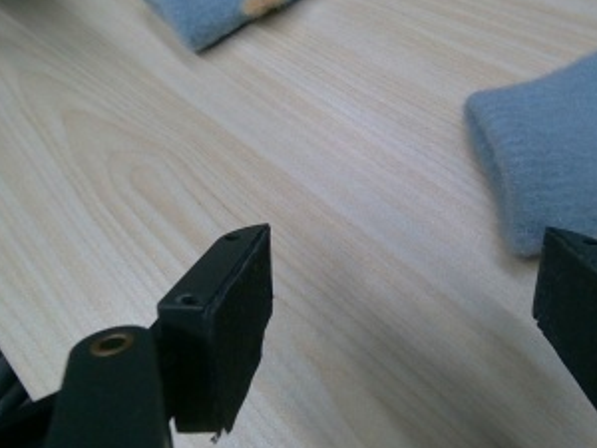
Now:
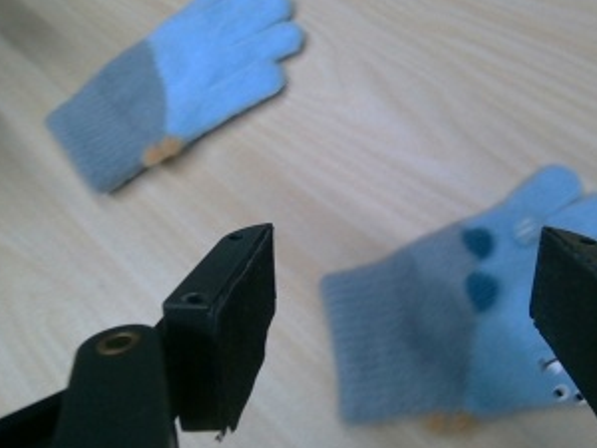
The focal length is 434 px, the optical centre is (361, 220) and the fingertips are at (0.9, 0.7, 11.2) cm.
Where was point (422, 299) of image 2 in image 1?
out of view
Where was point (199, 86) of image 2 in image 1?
out of view
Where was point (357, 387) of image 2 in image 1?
[537, 197]
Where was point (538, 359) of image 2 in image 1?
out of view
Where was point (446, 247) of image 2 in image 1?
out of view
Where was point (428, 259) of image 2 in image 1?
out of view
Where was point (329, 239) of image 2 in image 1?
[461, 78]
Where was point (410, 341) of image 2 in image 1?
[596, 150]
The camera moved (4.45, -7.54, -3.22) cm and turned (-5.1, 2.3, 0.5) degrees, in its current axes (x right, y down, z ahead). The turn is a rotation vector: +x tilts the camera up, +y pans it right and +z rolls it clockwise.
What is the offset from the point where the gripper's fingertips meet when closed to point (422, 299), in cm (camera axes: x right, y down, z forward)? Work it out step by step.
Match in image 1: out of view, so can't triangulate
Estimated depth: about 15.9 cm
Right of the camera = (x - centre x) * depth / focal length = (422 - 361) * 15.9 / 434 = 2.2 cm
Down from the camera = (y - centre y) * depth / focal length = (299 - 220) * 15.9 / 434 = 2.9 cm
From the fingertips = (right, down, depth) - fingertips = (2.2, 2.9, 15.9) - (0.9, 0.7, 11.2) = (1.3, 2.2, 4.7) cm
Is that point where the fingertips would close? no
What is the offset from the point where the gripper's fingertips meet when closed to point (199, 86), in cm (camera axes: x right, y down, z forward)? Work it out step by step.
Match in image 1: out of view, so can't triangulate
Estimated depth: about 21.4 cm
Right of the camera = (x - centre x) * depth / focal length = (199 - 361) * 21.4 / 434 = -8.0 cm
Down from the camera = (y - centre y) * depth / focal length = (86 - 220) * 21.4 / 434 = -6.6 cm
From the fingertips = (right, down, depth) - fingertips = (-8.0, -6.6, 21.4) - (0.9, 0.7, 11.2) = (-8.9, -7.3, 10.2) cm
Is that point where the fingertips would close? no
